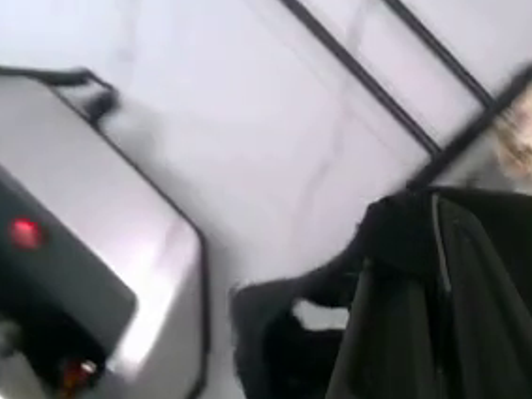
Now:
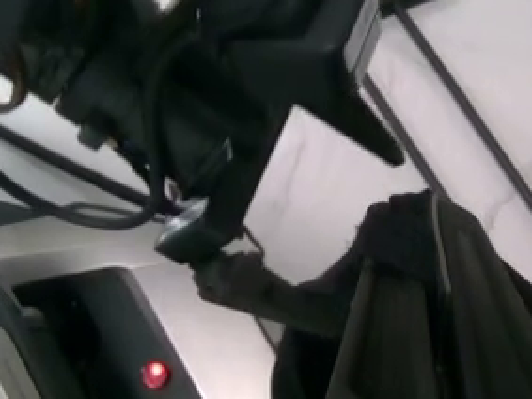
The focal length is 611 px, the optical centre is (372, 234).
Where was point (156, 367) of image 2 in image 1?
[24, 224]
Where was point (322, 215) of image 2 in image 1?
[179, 54]
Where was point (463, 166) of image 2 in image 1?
out of view
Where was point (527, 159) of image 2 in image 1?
out of view
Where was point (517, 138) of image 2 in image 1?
out of view
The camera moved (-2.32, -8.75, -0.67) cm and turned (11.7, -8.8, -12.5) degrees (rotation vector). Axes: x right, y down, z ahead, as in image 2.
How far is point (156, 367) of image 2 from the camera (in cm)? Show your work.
Match in image 1: (24, 224)
Lens distortion: small
With the camera's turn undone = (24, 224) rotated by (-11.7, 8.8, 12.5) degrees = (134, 284)
Shift in y = 284 - 367 = -83 px
Pixels from centre = 284 - 234 = 50 px
Depth = (focal length * move down - pixels from centre * move ahead) / shift = (611 * (-8.75) - 50 * (-0.67)) / (-83) = (-5346.25 - (-33.5)) / (-83) = -5312.75 / (-83) = 64.0 cm
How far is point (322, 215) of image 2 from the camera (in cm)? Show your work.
Match in image 1: (179, 54)
Lens distortion: small
With the camera's turn undone = (179, 54) rotated by (-11.7, 8.8, 12.5) degrees = (310, 162)
Shift in y = 162 - 215 = -53 px
Pixels from centre = 162 - 234 = -72 px
Depth = (focal length * move down - pixels from centre * move ahead) / shift = (611 * (-8.75) - (-72) * (-0.67)) / (-53) = (-5346.25 - 48.24) / (-53) = -5394.49 / (-53) = 101.8 cm
